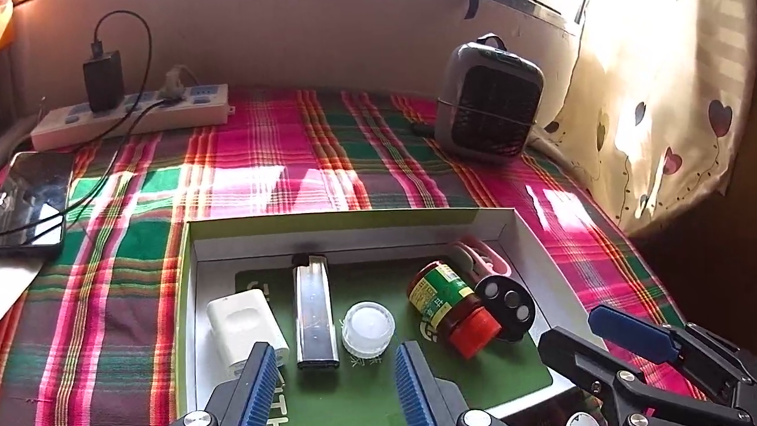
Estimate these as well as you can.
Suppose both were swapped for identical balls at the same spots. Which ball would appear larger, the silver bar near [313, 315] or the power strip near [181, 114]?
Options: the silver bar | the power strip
the silver bar
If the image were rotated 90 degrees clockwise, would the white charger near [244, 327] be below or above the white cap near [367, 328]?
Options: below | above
above
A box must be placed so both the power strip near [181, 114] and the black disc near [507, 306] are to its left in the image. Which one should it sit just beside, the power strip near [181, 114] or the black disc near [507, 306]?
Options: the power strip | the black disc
the black disc
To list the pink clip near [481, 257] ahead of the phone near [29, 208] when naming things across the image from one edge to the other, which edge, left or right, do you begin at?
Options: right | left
right
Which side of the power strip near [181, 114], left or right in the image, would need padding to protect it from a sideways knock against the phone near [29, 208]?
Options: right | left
left
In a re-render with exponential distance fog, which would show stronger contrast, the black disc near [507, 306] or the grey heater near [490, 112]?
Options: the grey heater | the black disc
the black disc
